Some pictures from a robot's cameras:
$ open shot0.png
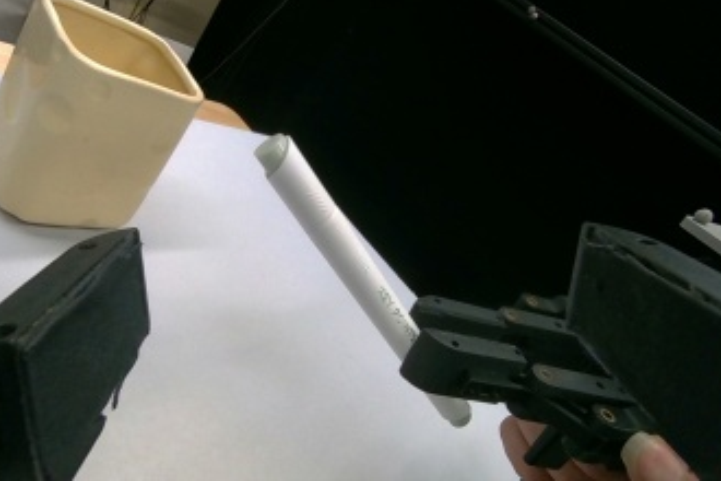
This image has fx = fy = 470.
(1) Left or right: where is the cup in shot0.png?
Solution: left
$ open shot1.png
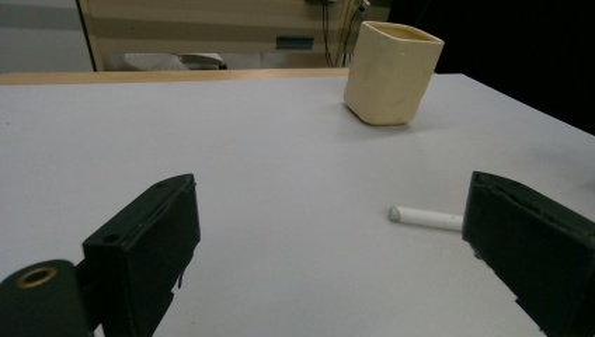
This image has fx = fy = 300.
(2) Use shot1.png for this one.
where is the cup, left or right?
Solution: right
